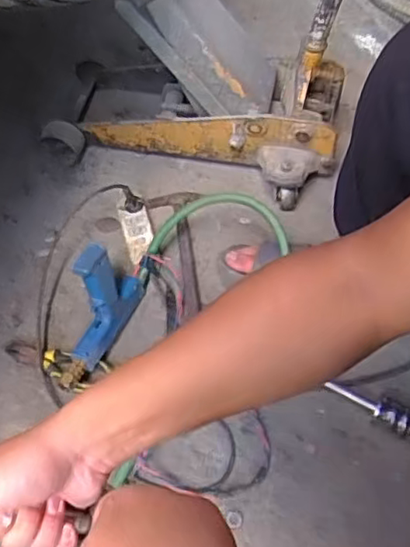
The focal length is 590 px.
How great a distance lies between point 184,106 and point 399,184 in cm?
59.3

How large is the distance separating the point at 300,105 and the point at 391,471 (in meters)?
0.593

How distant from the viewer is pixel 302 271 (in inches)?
17.95

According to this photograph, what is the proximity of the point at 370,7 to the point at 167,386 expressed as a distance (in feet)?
4.224

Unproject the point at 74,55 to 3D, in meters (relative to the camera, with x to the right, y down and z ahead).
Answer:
(-0.311, -0.520, 1.339)

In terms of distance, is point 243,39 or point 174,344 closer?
point 174,344

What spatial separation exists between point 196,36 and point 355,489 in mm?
743

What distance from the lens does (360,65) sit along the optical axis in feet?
4.391

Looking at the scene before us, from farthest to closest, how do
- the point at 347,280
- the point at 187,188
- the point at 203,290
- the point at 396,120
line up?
the point at 187,188
the point at 203,290
the point at 396,120
the point at 347,280

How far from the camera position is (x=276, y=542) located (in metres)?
0.867

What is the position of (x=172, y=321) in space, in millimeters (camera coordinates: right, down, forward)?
(-56, 78, 1020)

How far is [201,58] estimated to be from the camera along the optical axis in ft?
3.251

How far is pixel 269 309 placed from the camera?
456mm

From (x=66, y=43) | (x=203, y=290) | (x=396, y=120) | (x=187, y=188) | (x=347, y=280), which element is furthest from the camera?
(x=66, y=43)

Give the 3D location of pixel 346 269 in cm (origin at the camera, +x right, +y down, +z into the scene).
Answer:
(10.2, -0.4, 43.9)

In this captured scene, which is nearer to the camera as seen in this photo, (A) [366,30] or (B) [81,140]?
(B) [81,140]

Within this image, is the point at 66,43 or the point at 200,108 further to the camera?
the point at 66,43

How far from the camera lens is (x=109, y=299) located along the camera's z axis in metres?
0.947

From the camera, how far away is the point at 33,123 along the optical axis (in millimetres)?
1332

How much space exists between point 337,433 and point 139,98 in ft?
2.728

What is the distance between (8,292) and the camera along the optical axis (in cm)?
106.9

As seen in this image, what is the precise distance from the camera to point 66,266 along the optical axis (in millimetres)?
1084

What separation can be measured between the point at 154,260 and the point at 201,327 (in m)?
0.588
